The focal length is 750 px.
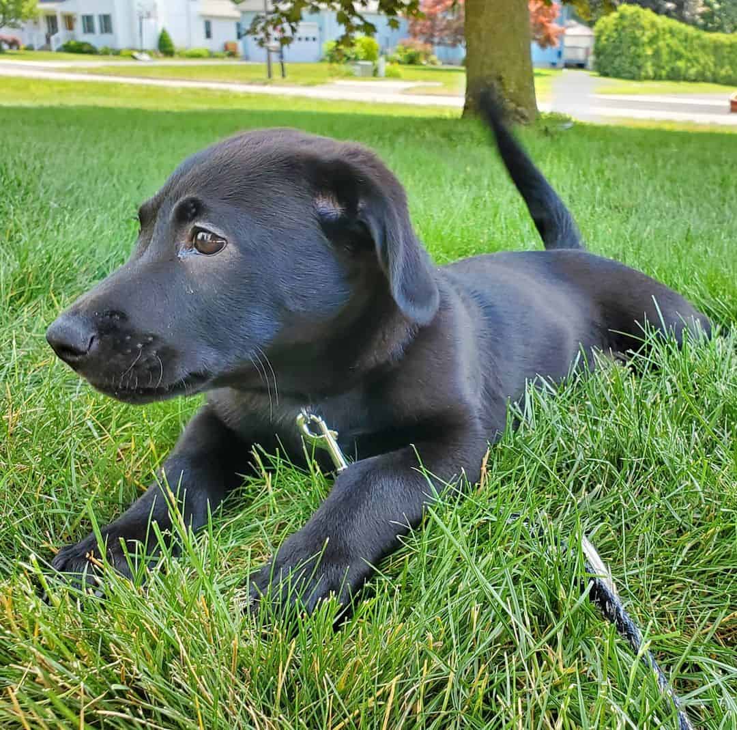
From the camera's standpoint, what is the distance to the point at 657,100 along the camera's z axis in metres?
18.9

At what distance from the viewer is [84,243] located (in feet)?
10.1

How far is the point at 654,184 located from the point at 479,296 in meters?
3.89

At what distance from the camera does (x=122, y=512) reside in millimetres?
1709

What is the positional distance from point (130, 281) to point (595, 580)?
3.30 ft

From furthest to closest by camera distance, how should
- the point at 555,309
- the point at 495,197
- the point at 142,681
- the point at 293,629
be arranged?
1. the point at 495,197
2. the point at 555,309
3. the point at 293,629
4. the point at 142,681

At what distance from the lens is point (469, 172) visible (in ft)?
18.4

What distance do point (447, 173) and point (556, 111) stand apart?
291 inches

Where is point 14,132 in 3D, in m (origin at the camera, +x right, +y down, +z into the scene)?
(-3.75, -2.47, 7.98)

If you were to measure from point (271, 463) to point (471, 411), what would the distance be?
0.51 m

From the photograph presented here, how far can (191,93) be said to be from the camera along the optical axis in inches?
711

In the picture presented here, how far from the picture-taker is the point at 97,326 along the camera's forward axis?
4.57 ft

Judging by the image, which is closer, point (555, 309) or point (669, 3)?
point (555, 309)

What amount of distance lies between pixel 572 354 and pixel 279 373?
105 cm

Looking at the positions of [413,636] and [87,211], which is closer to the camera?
[413,636]

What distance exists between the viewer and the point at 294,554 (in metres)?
1.39

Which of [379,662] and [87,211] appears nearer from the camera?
[379,662]

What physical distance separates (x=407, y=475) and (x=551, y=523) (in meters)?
0.30

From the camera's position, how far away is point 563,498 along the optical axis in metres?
1.64

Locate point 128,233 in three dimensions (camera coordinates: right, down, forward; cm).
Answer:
(-109, -60, 342)

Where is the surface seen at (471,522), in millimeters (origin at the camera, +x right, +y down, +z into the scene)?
(198, 305, 1455)

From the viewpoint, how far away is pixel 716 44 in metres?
23.3

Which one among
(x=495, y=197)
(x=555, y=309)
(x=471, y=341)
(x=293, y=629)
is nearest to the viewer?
(x=293, y=629)
